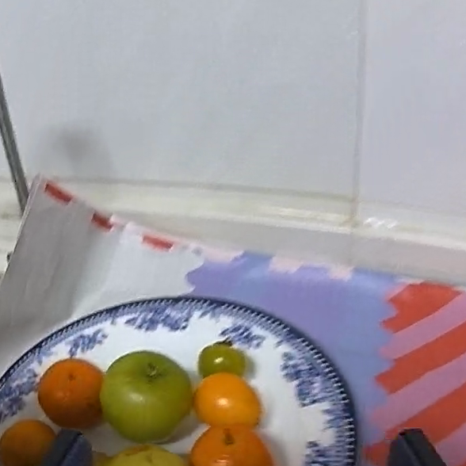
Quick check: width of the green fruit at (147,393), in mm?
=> 46 mm
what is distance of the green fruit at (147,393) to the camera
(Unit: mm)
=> 236 mm
